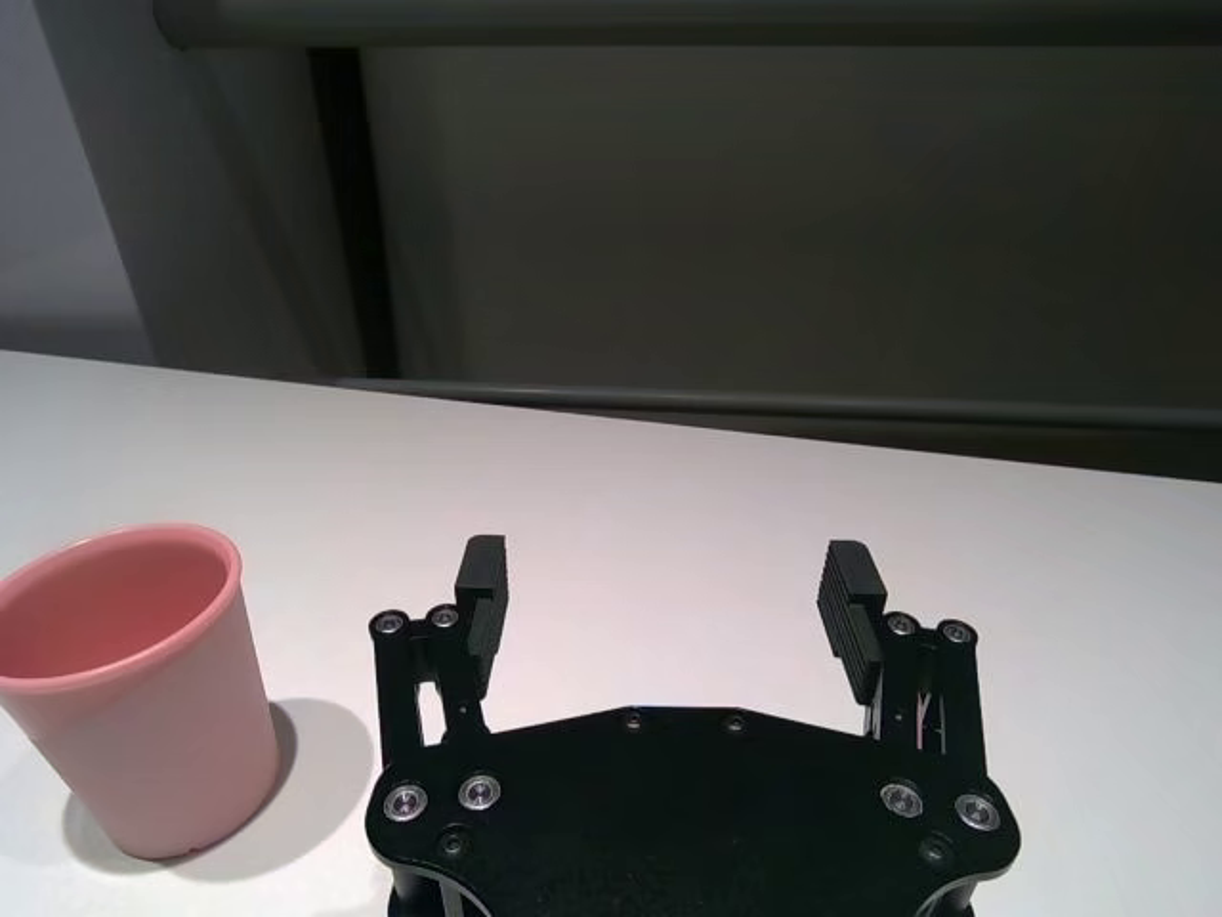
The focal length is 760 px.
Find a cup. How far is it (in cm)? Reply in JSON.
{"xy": [132, 679], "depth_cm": 18.8}
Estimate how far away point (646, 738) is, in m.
0.113
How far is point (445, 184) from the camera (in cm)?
87.5
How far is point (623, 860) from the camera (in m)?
0.095
